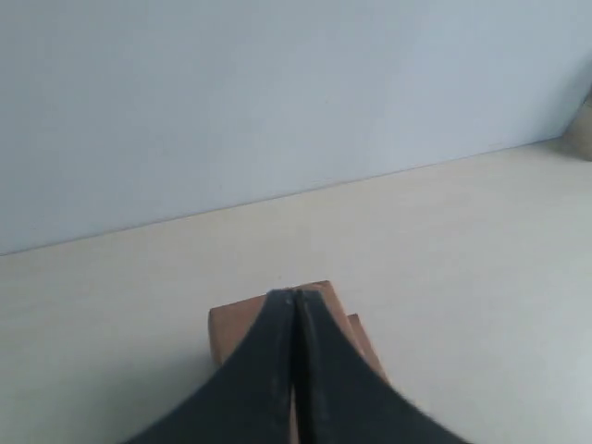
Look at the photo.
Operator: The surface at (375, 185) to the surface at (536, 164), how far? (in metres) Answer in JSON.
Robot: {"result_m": 0.314}
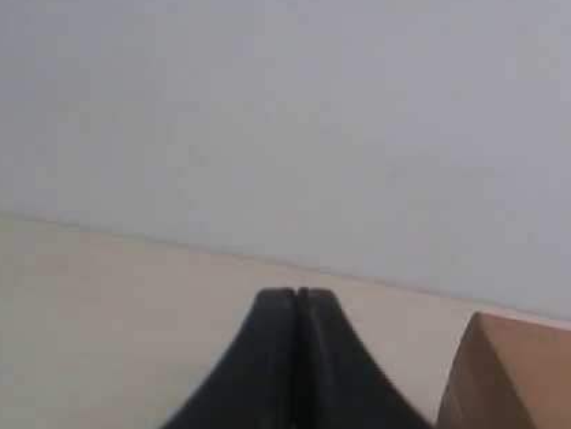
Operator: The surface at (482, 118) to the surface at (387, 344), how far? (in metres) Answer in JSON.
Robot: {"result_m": 0.242}
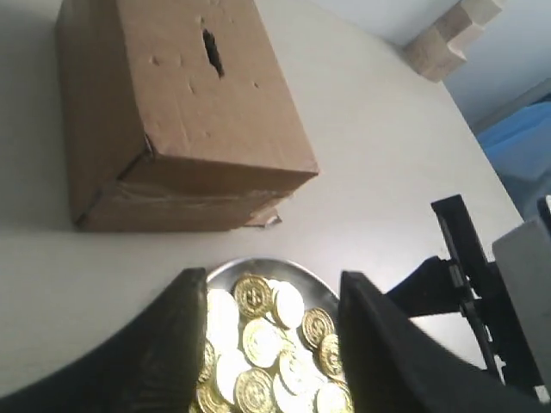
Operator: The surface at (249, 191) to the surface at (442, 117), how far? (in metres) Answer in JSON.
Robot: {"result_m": 0.706}
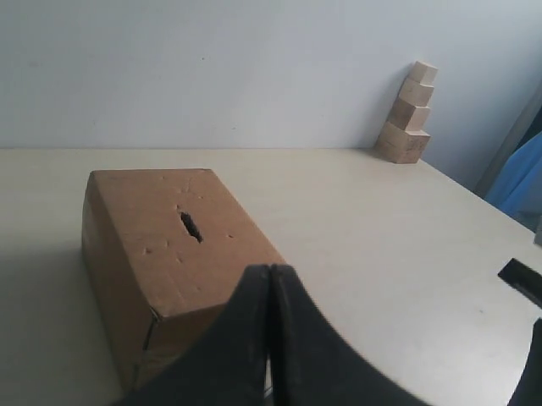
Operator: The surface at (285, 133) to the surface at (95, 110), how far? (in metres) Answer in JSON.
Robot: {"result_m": 0.378}
